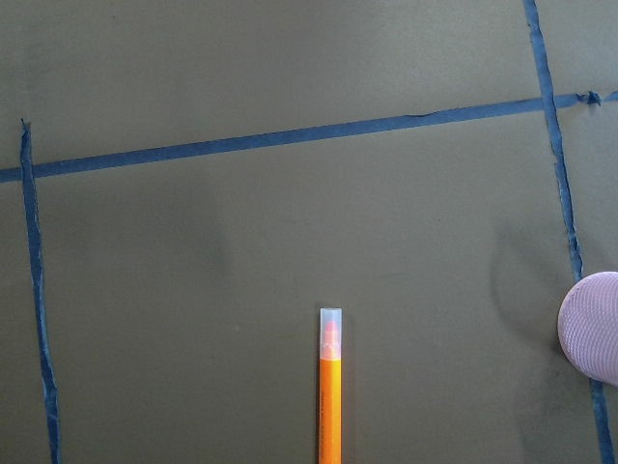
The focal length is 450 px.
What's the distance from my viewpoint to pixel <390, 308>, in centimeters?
33.6 centimeters

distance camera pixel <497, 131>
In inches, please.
13.6 inches

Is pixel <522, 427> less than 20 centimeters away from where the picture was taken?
nope

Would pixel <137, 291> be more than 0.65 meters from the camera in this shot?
nope

